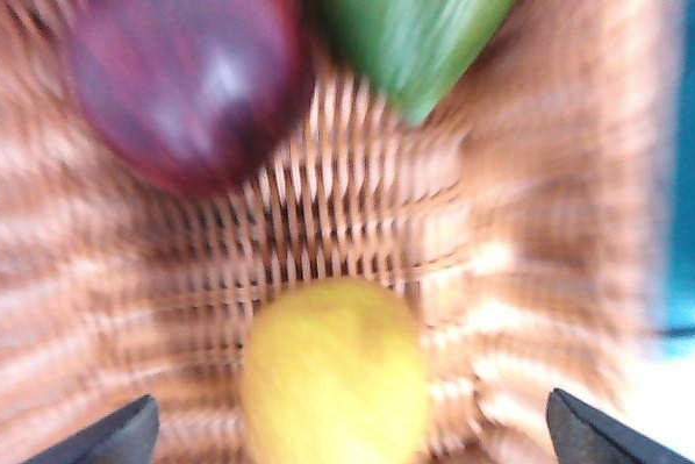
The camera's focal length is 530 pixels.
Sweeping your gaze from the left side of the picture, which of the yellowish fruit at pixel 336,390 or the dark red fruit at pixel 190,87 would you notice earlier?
the dark red fruit
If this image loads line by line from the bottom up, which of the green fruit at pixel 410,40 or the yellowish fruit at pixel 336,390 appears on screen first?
the yellowish fruit
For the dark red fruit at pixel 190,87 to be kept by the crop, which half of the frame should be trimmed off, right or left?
right
